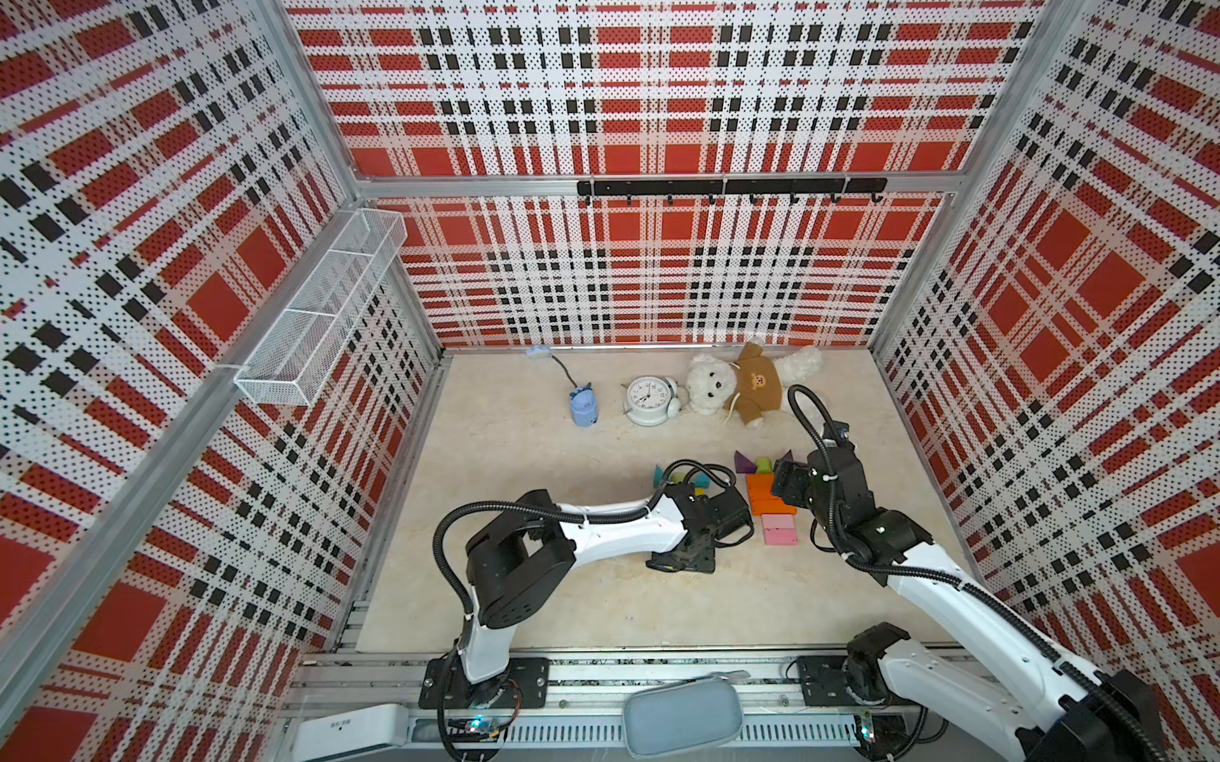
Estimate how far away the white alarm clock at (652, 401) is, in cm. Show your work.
Physical size ≈ 13.0 cm
Endpoints: (624, 401), (680, 401)
Size in pixels = 680 - 624 = 56 px
Focal length ≈ 470 px
Depth = focal length · physical size / size in pixels = 470 · 13.0 / 56 = 109.1 cm
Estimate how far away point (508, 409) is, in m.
1.11
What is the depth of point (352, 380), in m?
0.92
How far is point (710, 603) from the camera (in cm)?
84.4
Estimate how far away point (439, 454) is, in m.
1.07
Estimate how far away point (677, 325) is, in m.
1.26
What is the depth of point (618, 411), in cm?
111.3
